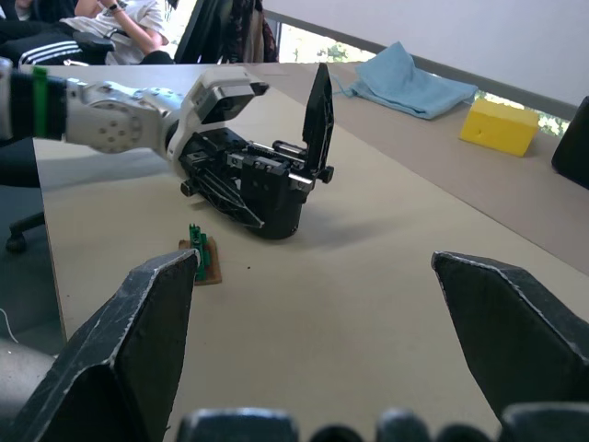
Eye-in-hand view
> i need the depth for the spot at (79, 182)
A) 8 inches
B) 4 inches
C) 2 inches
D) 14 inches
D)
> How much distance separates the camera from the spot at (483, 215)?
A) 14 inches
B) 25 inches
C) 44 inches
A)
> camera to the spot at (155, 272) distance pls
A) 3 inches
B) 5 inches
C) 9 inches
A)
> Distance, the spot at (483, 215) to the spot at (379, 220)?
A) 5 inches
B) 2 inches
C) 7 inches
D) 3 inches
A)
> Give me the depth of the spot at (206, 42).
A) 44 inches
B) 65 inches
A)
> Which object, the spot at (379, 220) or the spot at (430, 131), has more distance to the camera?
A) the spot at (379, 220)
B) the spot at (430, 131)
B)
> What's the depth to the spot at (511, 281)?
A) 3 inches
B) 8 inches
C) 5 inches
A)
